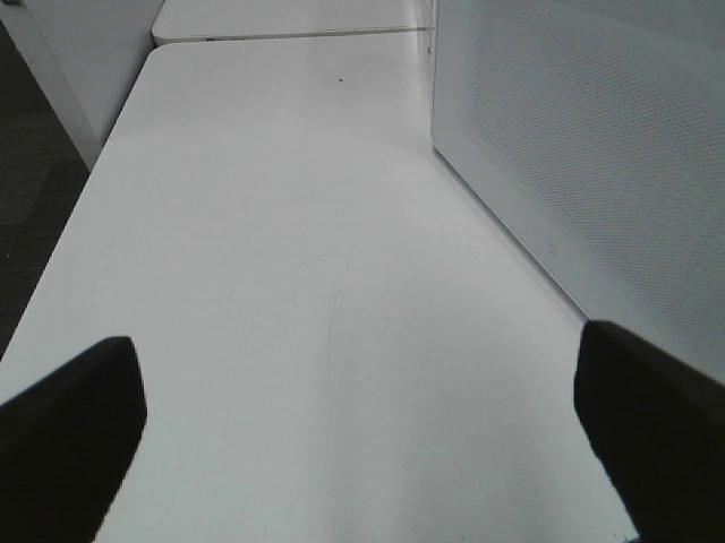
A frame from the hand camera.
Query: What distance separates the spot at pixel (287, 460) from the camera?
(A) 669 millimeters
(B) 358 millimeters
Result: B
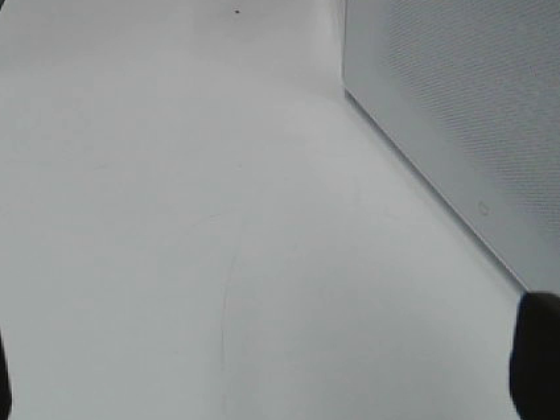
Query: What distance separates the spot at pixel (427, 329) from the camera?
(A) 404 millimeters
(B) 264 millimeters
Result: A
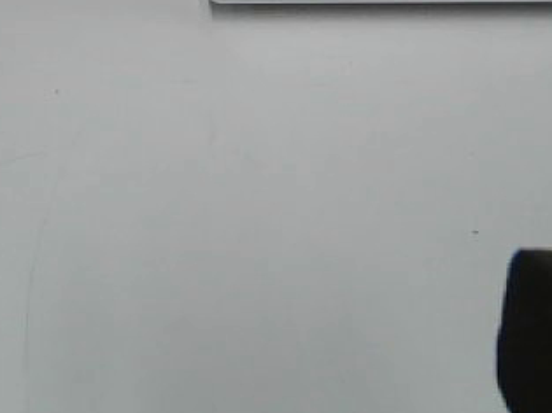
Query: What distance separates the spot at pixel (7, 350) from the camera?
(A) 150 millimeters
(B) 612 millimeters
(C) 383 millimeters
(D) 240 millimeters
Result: C
